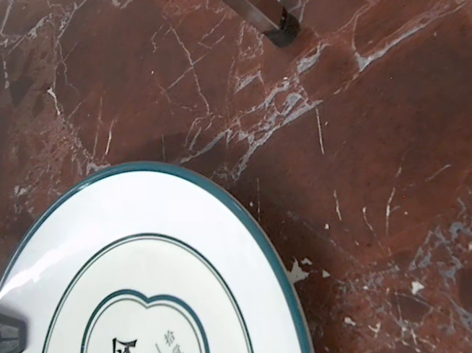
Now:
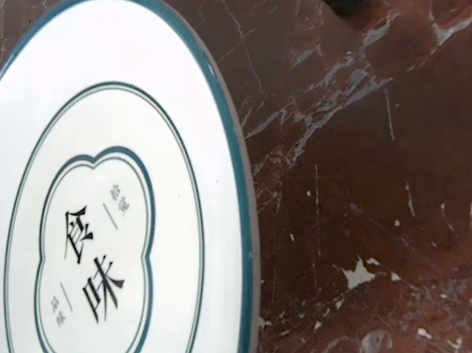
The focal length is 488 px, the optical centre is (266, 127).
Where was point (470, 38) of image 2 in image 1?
[385, 65]
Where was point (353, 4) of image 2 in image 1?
[287, 36]
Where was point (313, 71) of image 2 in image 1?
[255, 95]
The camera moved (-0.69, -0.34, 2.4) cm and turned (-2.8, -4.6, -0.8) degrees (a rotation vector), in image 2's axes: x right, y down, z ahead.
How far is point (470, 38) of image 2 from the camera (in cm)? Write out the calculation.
Match in image 1: (385, 65)
Lens distortion: small, but non-square pixels can throw off triangulation
Depth ≈ 17.9 cm
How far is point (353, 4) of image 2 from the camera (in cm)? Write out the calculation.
Match in image 1: (287, 36)
Lens distortion: small, but non-square pixels can throw off triangulation
Depth ≈ 21.4 cm
